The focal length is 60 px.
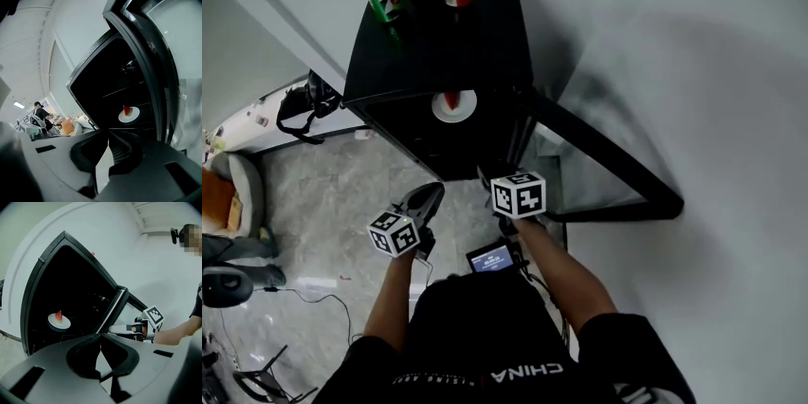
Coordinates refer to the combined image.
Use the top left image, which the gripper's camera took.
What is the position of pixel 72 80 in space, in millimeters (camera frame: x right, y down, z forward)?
(-137, -98, 269)

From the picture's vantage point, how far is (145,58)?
7.6cm

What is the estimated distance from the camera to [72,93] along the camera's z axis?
1.088ft

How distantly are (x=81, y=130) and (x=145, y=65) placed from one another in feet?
6.66

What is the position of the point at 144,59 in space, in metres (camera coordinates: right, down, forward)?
(0.077, -0.077, 0.079)

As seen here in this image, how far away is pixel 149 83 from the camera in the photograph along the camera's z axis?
0.11m

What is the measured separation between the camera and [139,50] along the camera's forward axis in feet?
0.25

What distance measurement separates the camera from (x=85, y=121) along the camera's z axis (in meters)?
1.51

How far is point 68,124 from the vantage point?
1775mm

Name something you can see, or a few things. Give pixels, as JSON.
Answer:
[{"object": "plate", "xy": [130, 116]}, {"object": "person", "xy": [42, 114]}]

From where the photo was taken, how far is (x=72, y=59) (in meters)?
0.73

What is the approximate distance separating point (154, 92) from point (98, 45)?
19.1 centimetres

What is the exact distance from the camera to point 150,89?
108mm
